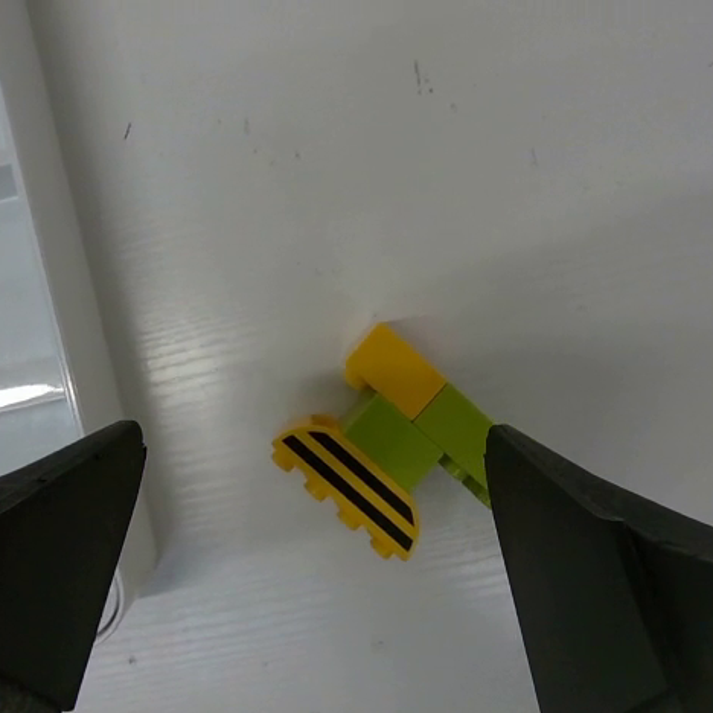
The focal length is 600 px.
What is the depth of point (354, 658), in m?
0.240
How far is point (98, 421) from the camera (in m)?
0.207
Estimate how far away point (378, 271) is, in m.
0.235
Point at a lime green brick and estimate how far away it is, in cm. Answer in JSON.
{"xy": [377, 427], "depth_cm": 20.6}
